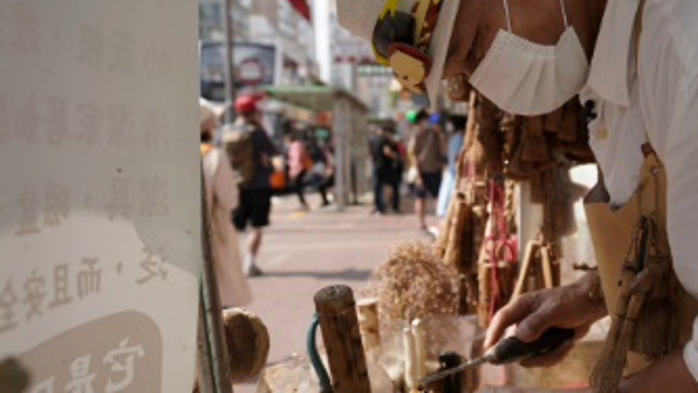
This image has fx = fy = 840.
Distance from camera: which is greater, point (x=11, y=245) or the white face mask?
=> The white face mask.
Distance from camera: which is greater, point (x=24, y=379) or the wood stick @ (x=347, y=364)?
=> The wood stick @ (x=347, y=364).
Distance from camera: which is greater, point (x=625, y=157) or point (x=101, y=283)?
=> Point (x=625, y=157).
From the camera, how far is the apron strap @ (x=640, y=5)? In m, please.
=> 0.813 m.
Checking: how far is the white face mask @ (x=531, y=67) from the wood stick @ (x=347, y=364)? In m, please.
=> 0.359 m.
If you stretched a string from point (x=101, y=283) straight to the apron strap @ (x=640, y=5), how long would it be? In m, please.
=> 0.547 m.
